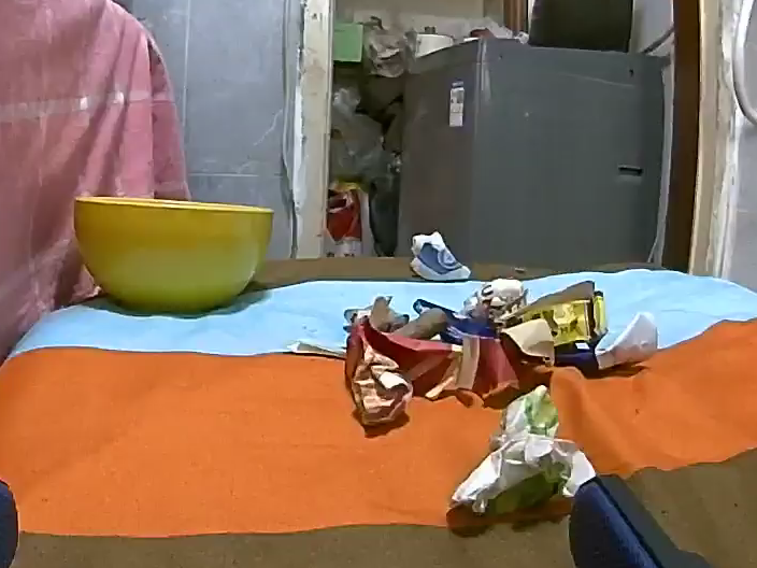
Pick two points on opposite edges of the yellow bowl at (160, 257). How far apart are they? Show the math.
Real size ≈ 11.7 cm
Edge pixels: (79, 250), (259, 262)
Apparent size = √((259 - 79)² + (262 - 250)²) = 180 px
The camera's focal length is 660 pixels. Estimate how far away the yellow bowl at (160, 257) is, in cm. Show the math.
Depth = focal length × real size / apparent size = 660 × 11.7 / 180 = 42.9 cm
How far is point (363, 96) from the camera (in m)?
1.825
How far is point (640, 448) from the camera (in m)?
0.216
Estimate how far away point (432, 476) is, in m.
0.219
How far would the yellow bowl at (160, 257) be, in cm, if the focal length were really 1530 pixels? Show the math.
Depth = focal length × real size / apparent size = 1530 × 11.7 / 180 = 99.5 cm
